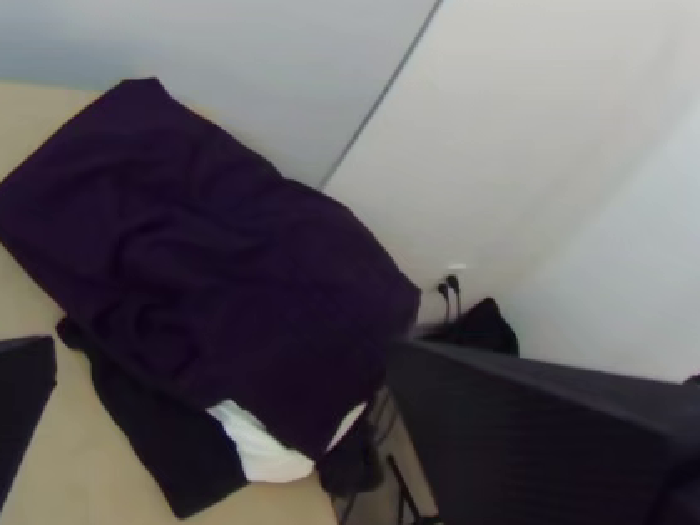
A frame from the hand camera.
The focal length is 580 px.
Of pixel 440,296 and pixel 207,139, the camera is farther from pixel 440,296.
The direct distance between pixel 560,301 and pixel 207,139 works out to 146.5cm.
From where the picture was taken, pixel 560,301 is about 166.2cm away.
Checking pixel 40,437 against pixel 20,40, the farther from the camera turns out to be pixel 20,40.
